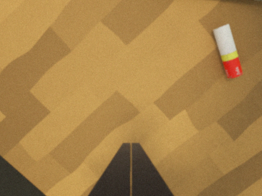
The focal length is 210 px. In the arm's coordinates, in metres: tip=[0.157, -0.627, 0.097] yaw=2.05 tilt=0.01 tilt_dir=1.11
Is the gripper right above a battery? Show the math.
Battery: at (228, 51)
Where the gripper would land: (131, 112)
Gap right in the image ≈ 0.091 m
Gap up in the image ≈ 0.063 m
Image right, in the arm's axes = (cos(yaw), sin(yaw)) = (cos(2.05), sin(2.05)) = (-0.461, 0.887)
Image up, in the arm's axes = (-sin(yaw), cos(yaw)) = (-0.887, -0.461)
Move = gap right · image right + gap up · image up = 0.091 · (-0.461, 0.887) + 0.063 · (-0.887, -0.461) = (-0.098, 0.052) m
Target = tip + move = (0.157, -0.627) + (-0.098, 0.052) = (0.059, -0.575) m
Length of the move = √((-0.098)² + 0.052²) = 0.111 m
Lined up (within 0.02 m)? 0.111 ≥ 0.02, so no
